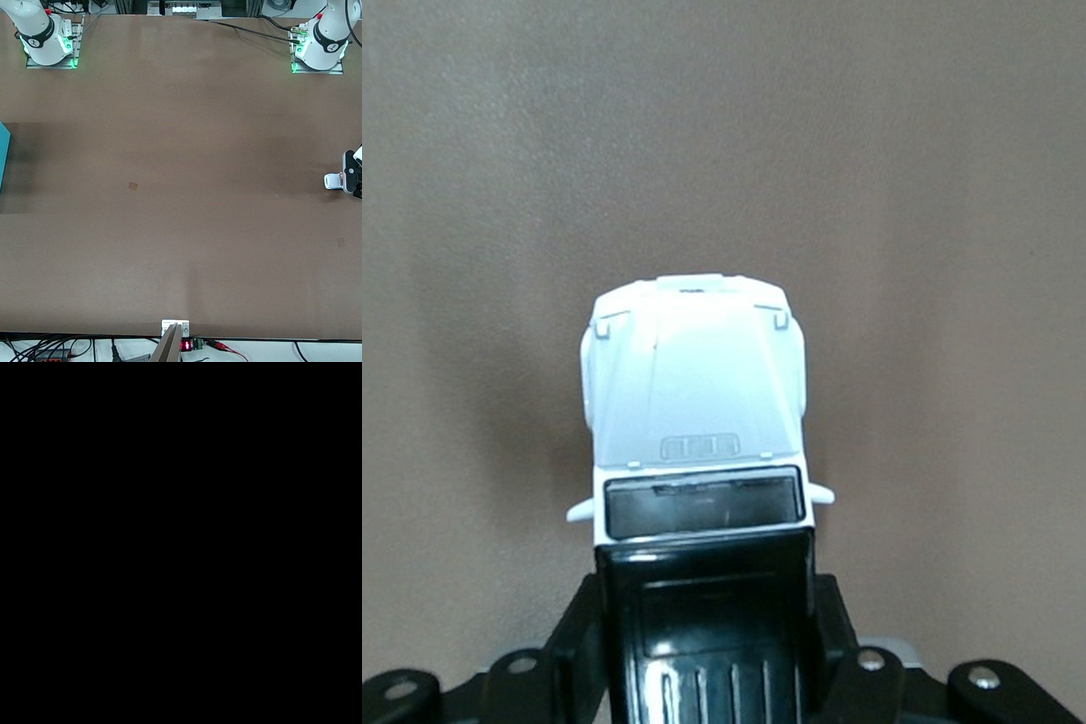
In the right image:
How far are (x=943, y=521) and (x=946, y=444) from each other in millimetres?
24

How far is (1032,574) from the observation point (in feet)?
0.619

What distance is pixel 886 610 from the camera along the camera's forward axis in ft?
0.599

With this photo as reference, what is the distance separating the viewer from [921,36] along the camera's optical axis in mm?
168

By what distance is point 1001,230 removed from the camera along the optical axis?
0.177m

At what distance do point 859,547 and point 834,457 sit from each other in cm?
2.9

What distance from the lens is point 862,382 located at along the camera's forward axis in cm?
17.5

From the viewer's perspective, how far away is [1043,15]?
0.172 metres

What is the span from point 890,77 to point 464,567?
0.567ft

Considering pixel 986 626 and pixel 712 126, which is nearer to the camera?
pixel 712 126

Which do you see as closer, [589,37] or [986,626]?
[589,37]

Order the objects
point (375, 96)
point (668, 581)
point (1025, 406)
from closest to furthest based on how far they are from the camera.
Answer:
1. point (668, 581)
2. point (375, 96)
3. point (1025, 406)

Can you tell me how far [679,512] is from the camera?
12.5 centimetres

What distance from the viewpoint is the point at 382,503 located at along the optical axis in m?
0.160

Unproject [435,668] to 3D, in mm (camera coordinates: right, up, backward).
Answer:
(-76, -81, -166)

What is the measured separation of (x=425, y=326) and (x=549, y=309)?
3.0 centimetres

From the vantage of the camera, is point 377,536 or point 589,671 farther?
point 377,536

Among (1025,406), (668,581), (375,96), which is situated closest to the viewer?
(668,581)

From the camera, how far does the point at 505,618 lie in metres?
0.167

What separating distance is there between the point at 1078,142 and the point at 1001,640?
0.153m

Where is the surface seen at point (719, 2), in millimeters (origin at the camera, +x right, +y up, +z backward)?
(-1, 92, -160)

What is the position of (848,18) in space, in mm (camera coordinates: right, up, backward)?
(33, 92, -165)

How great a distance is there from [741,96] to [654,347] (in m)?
0.076
